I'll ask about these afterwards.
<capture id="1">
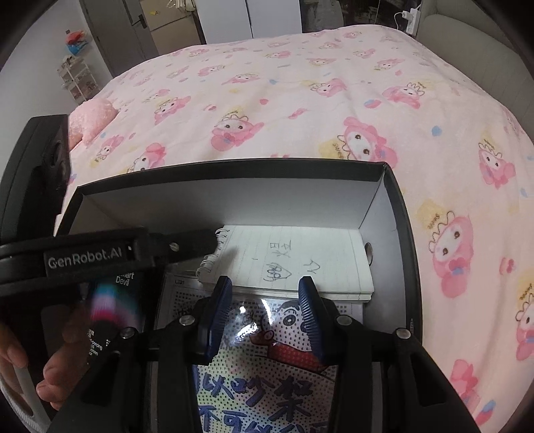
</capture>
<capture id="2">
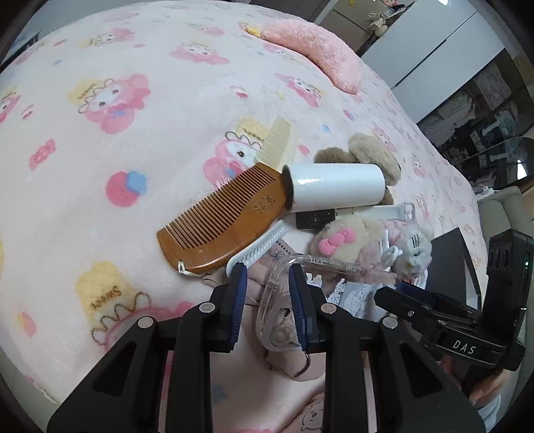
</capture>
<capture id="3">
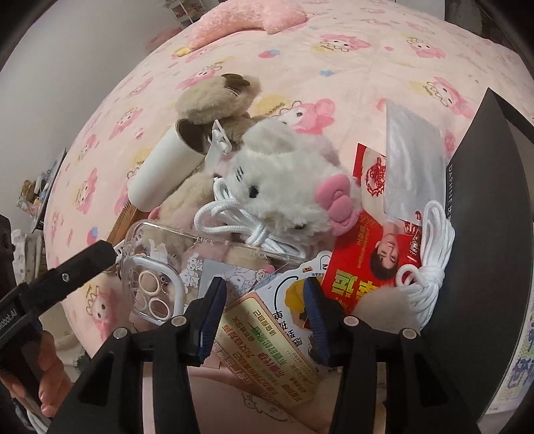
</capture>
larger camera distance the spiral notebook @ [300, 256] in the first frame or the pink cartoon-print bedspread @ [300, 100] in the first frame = the pink cartoon-print bedspread
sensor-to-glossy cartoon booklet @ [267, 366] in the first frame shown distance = 11.8 cm
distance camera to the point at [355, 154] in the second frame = 19.0 cm
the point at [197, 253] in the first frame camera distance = 13.4 cm
